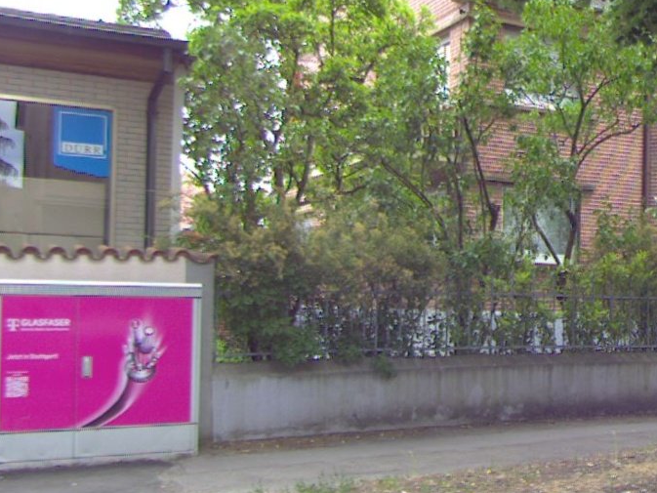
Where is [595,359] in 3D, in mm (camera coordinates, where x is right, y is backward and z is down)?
(3260, -11405, 1335)

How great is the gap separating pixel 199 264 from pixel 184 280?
675 millimetres

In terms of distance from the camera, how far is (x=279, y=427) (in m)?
9.91

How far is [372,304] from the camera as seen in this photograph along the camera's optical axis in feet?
35.5

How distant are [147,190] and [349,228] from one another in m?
2.86

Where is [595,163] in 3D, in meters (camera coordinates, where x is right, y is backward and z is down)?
(5.30, -18.65, -1.61)

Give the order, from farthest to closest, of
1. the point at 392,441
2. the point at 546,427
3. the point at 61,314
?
the point at 546,427, the point at 392,441, the point at 61,314

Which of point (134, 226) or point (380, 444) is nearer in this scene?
point (380, 444)

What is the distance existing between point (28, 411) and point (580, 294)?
627 cm

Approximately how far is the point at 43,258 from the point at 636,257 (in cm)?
721

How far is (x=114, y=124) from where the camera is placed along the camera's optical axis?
460 inches

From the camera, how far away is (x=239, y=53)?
10461 mm

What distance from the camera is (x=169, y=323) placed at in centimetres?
905

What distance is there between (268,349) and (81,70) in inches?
156

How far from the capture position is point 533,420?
10.4 m

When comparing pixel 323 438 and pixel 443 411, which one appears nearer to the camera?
pixel 323 438

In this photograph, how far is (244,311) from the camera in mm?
10093

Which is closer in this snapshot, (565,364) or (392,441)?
(392,441)

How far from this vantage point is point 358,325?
10.9 meters

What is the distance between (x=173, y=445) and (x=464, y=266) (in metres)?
3.68

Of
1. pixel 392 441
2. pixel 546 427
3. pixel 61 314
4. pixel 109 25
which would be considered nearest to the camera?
pixel 61 314

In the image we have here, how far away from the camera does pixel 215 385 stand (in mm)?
9723

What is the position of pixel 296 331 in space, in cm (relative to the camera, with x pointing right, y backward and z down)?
(-29, -1001, 84)
